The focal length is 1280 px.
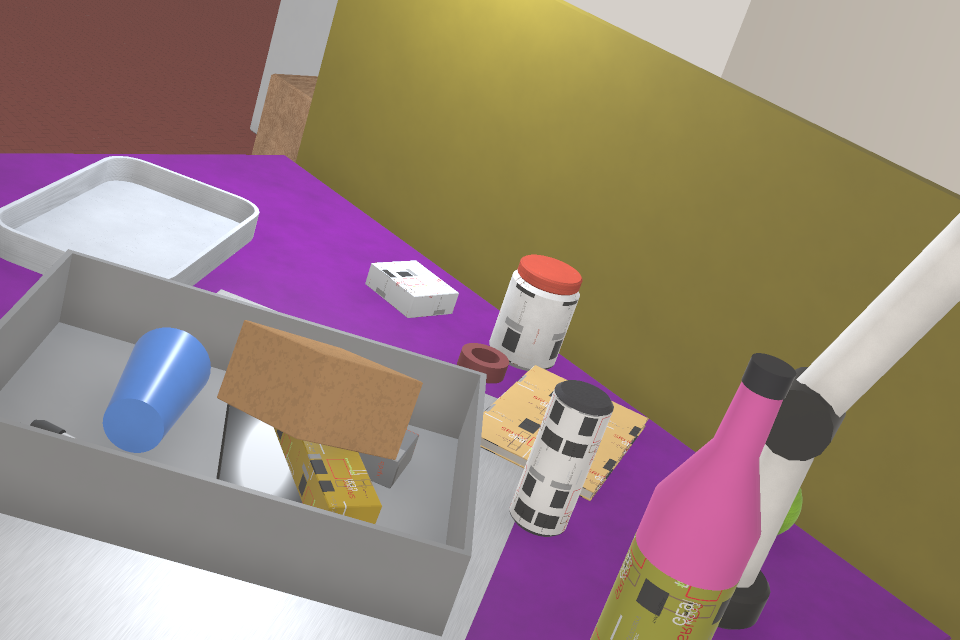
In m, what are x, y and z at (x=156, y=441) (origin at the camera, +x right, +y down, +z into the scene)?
(-0.257, 0.096, 1.012)

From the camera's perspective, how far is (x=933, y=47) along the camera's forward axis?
4621mm

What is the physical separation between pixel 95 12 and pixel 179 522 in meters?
4.099

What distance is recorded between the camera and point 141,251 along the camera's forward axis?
1.379m

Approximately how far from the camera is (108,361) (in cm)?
115.1

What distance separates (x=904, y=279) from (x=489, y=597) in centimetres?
40.4

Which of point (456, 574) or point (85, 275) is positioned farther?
point (85, 275)

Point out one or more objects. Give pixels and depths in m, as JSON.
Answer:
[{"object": "jar", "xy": [536, 312], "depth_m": 1.378}, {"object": "tray", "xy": [129, 221], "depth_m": 1.438}]

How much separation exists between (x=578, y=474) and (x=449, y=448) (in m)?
0.157

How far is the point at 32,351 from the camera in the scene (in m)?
1.123

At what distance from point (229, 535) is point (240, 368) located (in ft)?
0.500

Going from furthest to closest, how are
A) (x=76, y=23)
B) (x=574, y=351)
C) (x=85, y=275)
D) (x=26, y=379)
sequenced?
(x=76, y=23) → (x=574, y=351) → (x=85, y=275) → (x=26, y=379)

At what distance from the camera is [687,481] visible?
0.836 metres

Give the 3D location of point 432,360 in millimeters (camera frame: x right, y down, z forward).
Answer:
(-44, 38, 1187)

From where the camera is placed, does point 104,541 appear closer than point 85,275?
Yes

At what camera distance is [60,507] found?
3.018 feet

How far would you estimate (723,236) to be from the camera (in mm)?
1352

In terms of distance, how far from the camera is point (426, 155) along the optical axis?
165.4cm
